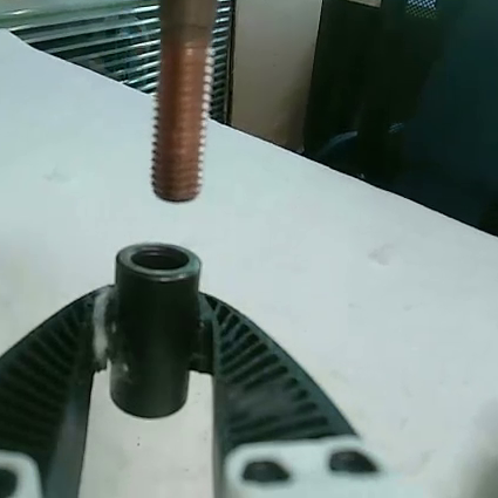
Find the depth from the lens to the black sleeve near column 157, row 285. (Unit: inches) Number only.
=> 4.7
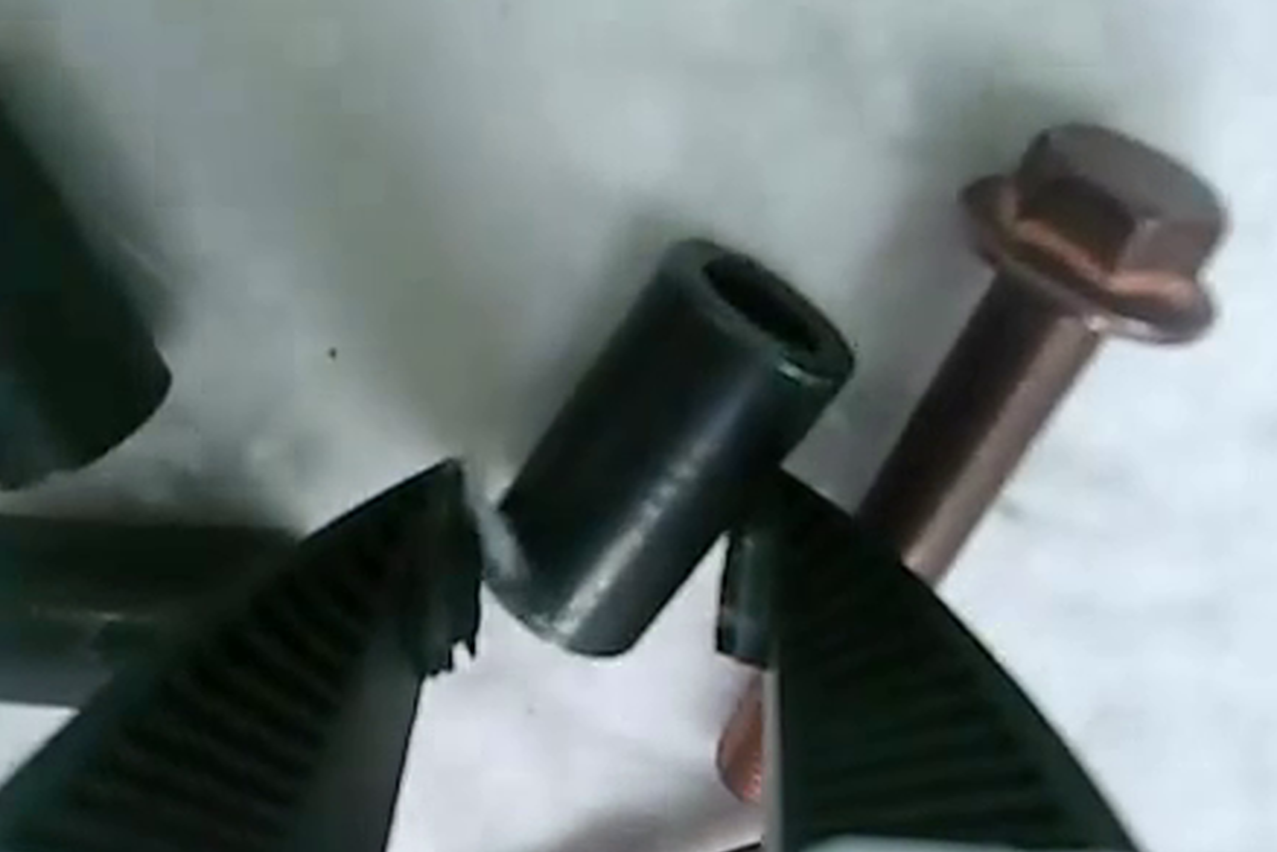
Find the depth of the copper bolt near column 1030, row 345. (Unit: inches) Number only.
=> 4.6
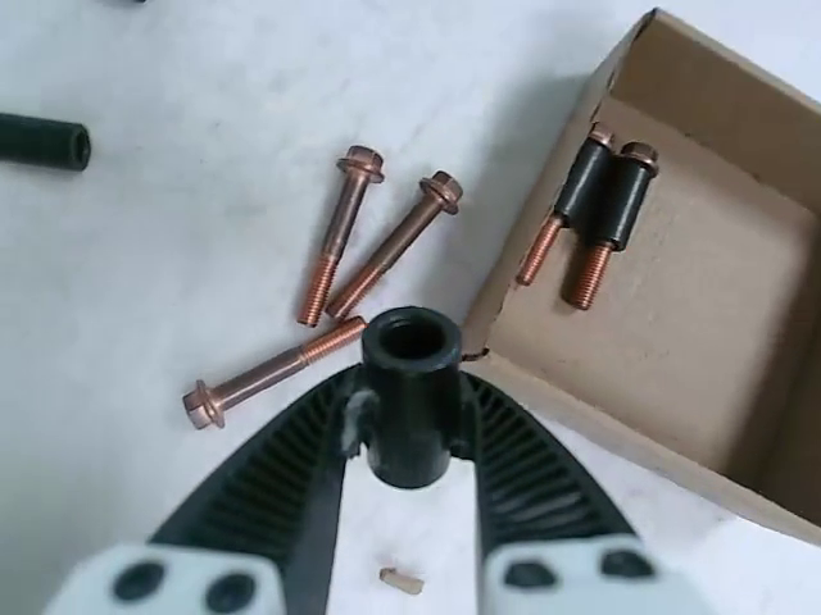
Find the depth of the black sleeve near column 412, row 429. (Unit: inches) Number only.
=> 4.7
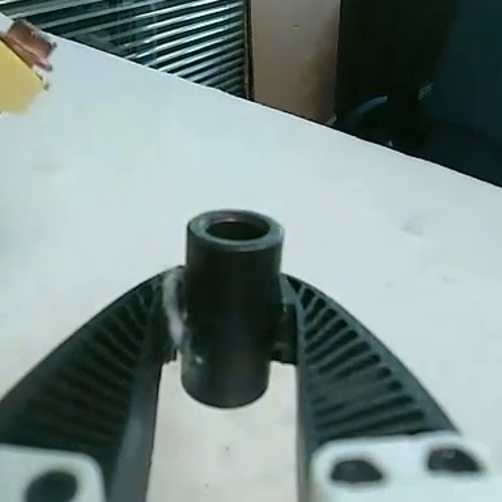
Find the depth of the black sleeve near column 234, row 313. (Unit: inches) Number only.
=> 4.6
